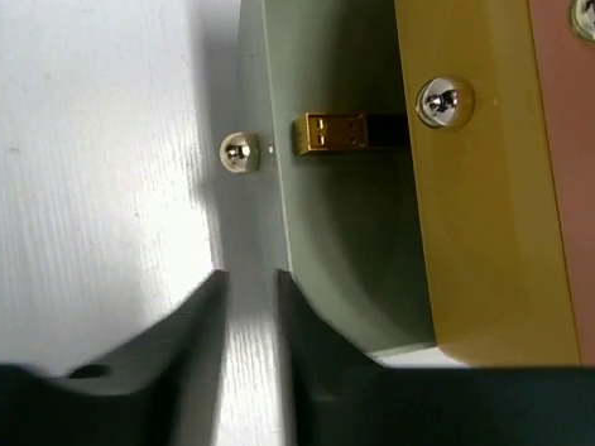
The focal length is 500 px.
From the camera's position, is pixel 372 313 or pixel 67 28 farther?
pixel 67 28

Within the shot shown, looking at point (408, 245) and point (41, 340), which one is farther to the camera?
point (408, 245)

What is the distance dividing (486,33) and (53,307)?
0.254 metres

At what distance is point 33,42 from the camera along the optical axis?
0.285m

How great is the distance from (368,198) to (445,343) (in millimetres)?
110

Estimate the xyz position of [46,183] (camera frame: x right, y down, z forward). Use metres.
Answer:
(-0.145, -0.023, 0.278)

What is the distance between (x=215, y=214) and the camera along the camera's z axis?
0.307 m

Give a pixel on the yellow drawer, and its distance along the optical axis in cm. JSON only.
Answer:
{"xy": [474, 158], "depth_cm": 20.3}

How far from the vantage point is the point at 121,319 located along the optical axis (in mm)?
282

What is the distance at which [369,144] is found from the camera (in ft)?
0.971

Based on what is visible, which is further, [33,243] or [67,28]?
[67,28]

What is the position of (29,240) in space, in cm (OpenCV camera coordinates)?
(-15.2, 1.0, 27.1)

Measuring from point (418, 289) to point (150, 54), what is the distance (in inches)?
8.46

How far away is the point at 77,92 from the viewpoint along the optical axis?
0.290m

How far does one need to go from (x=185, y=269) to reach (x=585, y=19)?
0.232m

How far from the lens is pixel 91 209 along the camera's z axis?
284 millimetres

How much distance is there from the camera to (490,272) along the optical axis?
0.201 meters

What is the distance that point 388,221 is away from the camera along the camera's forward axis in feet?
1.019
